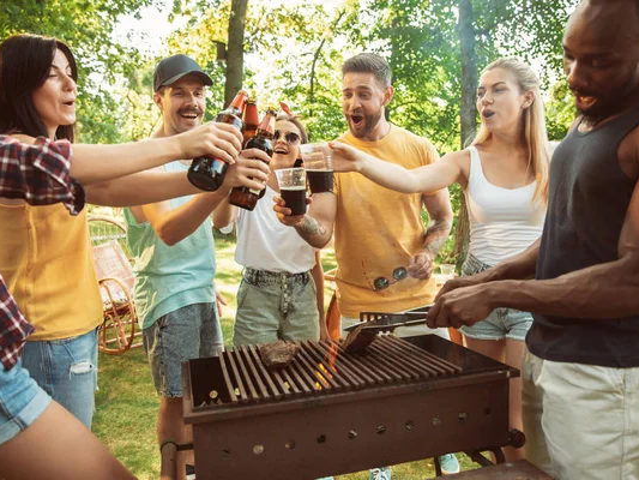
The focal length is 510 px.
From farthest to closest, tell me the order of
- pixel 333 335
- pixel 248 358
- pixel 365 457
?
pixel 333 335, pixel 248 358, pixel 365 457

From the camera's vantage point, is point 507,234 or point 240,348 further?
point 507,234

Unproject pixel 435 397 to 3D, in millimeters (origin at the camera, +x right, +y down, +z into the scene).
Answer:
(443, 600, 1924)

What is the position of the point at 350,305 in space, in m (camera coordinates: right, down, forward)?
(0.23, 0.48, 3.68)

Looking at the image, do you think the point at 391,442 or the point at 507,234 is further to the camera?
the point at 507,234

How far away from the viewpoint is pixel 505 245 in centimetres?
326

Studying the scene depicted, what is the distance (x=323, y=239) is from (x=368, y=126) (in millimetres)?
932

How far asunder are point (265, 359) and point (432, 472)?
103 inches

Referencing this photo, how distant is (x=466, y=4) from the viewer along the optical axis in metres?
11.0

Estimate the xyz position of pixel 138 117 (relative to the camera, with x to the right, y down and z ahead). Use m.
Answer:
(-12.53, -8.51, 34.99)

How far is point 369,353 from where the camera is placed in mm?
2282

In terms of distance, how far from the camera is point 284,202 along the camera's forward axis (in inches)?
112

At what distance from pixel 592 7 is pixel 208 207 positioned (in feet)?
6.46

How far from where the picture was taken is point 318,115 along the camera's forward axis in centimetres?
1956

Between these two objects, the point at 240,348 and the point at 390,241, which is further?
the point at 390,241

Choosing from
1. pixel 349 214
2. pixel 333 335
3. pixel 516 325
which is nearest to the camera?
pixel 516 325

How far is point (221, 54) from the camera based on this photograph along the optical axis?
48.0ft

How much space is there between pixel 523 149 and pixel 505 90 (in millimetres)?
407

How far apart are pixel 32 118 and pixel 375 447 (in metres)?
2.10

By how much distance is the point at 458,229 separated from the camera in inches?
417

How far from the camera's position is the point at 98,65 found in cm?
1263

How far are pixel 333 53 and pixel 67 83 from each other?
2060 cm

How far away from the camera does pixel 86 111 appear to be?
42.3 feet
